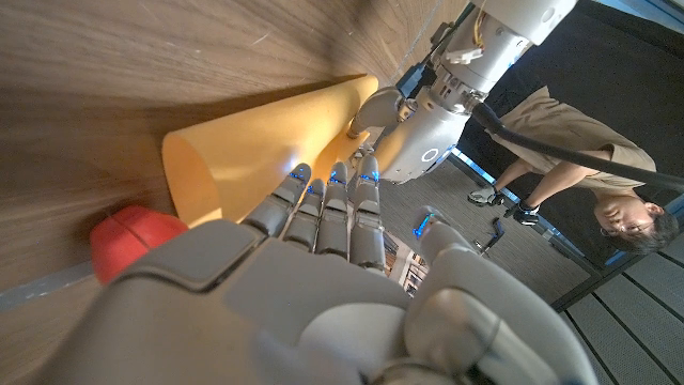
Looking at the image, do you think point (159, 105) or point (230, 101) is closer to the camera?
point (159, 105)

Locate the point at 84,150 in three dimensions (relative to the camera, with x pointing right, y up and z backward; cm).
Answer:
(-12.9, 2.3, -12.1)

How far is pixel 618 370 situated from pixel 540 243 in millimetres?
850

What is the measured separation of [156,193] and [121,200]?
0.87 inches

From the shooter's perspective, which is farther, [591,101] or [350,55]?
[591,101]

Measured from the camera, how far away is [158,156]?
15.9 centimetres

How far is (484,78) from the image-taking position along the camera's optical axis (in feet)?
0.682

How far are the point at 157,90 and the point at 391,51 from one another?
372 mm

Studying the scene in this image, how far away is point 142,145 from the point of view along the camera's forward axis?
0.145m

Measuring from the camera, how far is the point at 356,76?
0.343m

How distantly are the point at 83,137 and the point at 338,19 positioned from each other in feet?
0.702

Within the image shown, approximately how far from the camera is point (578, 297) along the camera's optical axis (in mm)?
1582

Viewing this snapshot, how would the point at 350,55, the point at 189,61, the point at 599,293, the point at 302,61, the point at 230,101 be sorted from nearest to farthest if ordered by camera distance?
the point at 189,61 → the point at 230,101 → the point at 302,61 → the point at 350,55 → the point at 599,293

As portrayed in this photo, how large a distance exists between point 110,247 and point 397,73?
20.41 inches

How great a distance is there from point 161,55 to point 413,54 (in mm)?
509

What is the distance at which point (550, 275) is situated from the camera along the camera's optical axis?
1.629 meters

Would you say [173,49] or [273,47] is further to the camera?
[273,47]

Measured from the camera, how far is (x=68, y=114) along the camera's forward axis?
0.107 meters

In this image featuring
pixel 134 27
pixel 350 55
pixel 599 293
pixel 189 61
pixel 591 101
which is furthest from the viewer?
pixel 599 293

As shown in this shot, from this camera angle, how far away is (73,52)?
0.096 meters

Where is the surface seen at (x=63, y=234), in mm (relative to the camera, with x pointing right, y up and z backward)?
(-159, -19, -138)

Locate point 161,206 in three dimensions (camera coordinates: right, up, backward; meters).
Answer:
(-0.139, -0.006, -0.187)

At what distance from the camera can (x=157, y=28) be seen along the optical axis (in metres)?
0.114
